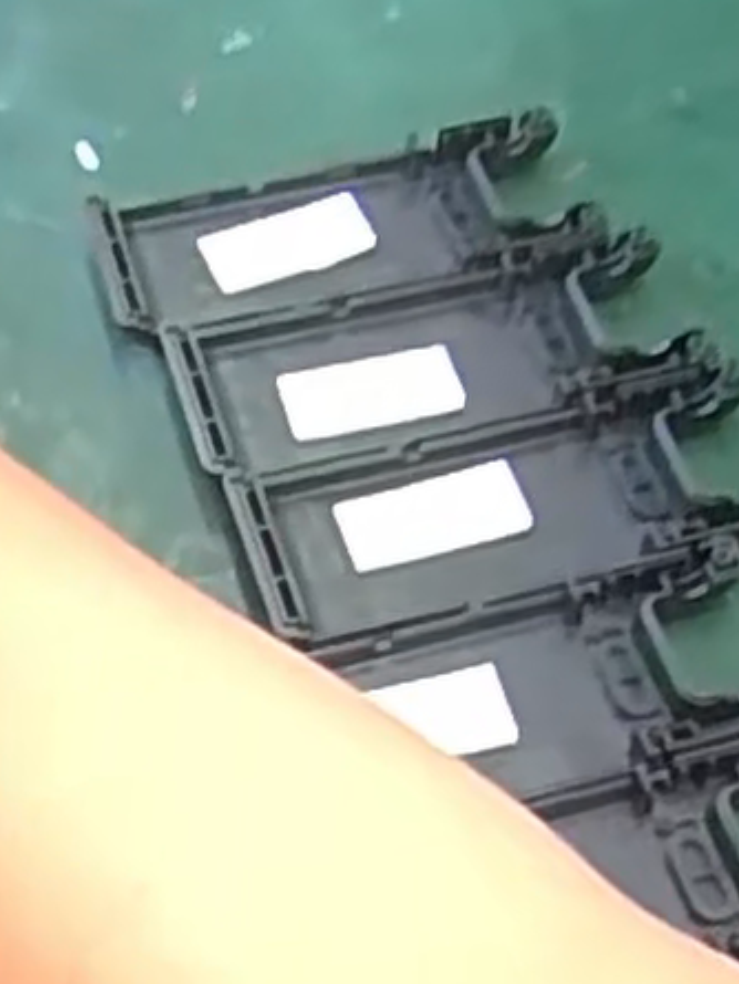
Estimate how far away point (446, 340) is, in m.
0.322
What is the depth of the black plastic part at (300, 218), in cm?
34.6
